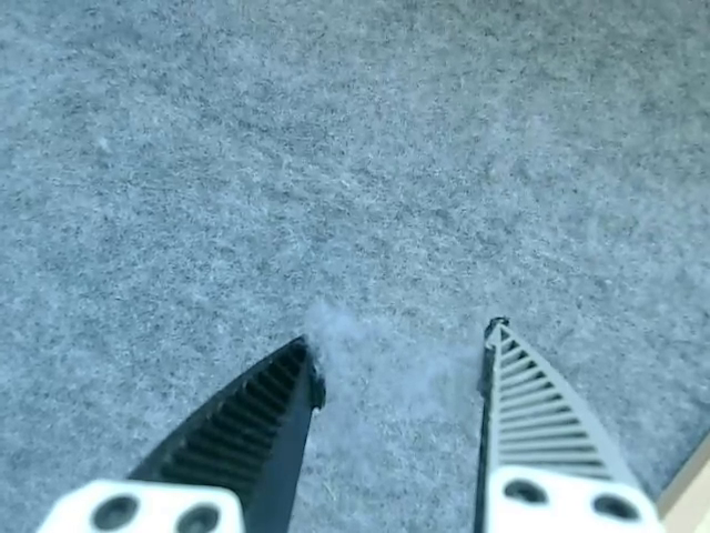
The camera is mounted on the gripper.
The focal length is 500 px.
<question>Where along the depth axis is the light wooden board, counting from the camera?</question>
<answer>~0.157 meters</answer>
